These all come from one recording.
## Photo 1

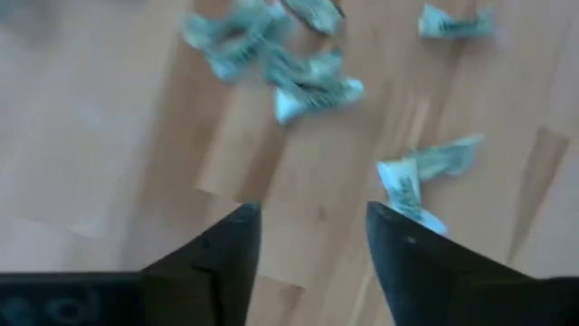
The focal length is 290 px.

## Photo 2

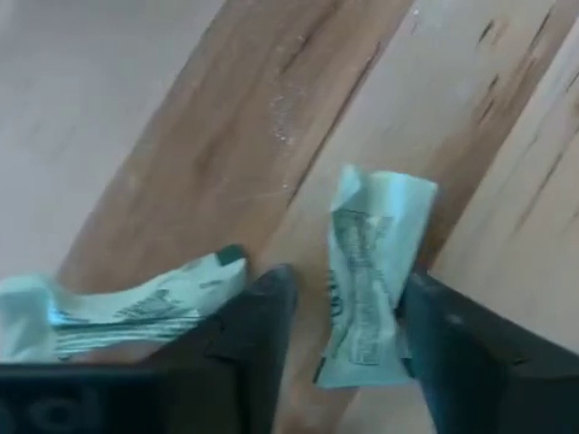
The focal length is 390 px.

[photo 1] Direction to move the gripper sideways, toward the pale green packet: right.
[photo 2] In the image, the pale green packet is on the right.
